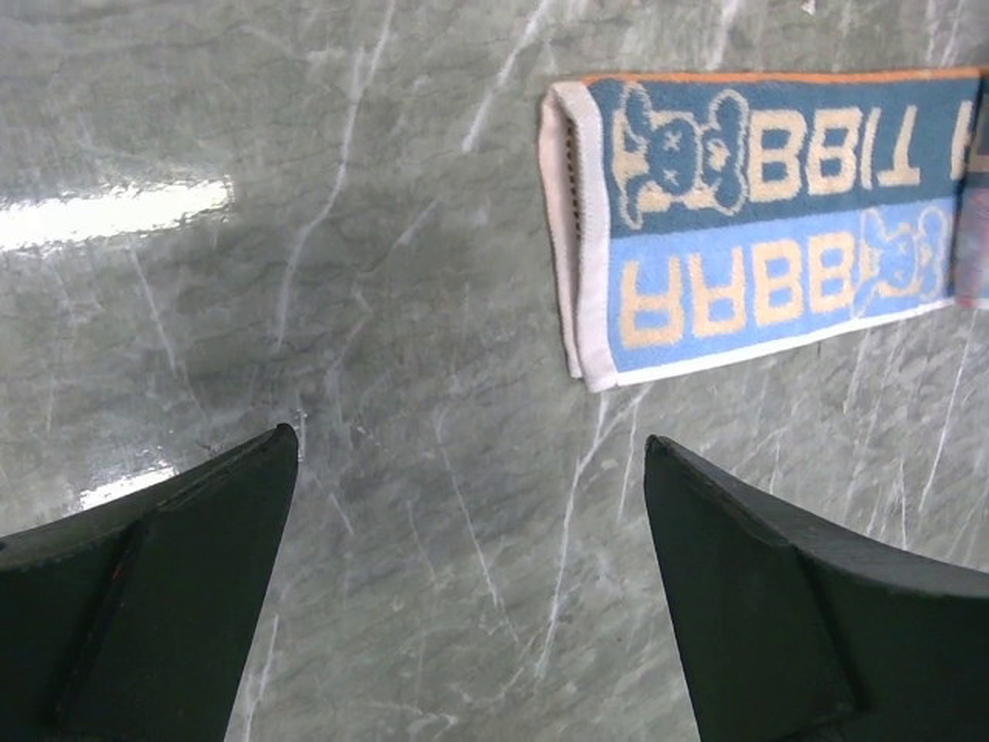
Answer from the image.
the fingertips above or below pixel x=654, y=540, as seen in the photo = above
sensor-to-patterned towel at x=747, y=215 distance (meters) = 0.29
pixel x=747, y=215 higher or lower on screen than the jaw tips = higher
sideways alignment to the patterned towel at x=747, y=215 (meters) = right by 0.12
